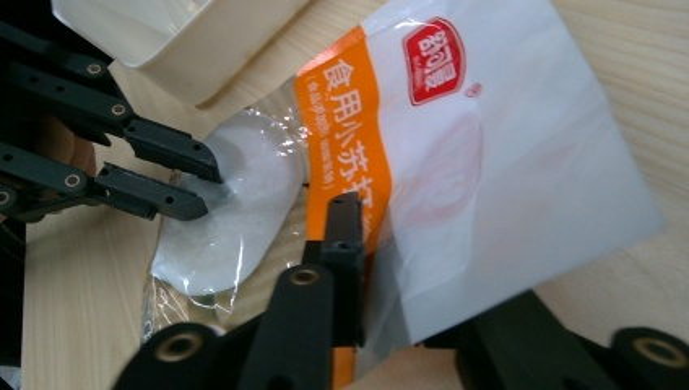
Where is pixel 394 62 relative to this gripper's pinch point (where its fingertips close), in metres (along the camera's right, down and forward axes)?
(0.010, -0.059, 0.021)

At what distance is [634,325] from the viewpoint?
3.76 inches

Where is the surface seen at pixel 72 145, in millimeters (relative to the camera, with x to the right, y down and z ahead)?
(-143, -27, 185)

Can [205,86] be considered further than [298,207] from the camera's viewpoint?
Yes

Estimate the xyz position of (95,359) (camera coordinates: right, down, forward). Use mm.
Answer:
(-135, 89, 190)

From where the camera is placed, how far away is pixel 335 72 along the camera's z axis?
0.148 meters

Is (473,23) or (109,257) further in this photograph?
(109,257)

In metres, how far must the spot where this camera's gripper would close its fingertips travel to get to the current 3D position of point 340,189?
0.020

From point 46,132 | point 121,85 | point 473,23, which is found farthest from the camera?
point 121,85

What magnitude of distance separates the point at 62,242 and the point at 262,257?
22.0 cm

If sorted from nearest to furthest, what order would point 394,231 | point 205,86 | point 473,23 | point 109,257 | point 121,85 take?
1. point 394,231
2. point 473,23
3. point 109,257
4. point 205,86
5. point 121,85

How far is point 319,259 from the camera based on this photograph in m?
0.084

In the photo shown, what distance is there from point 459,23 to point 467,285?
86 mm

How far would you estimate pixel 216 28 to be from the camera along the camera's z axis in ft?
0.751

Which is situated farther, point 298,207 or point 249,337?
point 298,207

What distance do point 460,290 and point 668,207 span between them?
0.083 m

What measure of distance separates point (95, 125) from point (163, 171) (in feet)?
0.289

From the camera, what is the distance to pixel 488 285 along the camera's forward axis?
0.065m

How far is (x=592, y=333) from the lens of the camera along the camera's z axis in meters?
0.099

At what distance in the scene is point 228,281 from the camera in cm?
14.4

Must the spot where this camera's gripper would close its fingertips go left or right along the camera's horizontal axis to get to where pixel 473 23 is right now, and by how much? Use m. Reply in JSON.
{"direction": "right", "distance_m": 0.031}

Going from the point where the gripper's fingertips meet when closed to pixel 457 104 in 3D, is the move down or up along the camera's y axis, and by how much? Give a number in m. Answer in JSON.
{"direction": "up", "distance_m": 0.034}

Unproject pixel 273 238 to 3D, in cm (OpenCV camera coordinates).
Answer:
(-2.8, 1.7, 14.4)

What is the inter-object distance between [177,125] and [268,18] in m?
0.106

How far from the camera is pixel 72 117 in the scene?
162 millimetres

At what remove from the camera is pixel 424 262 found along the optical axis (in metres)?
0.077

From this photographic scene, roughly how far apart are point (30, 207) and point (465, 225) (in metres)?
0.159
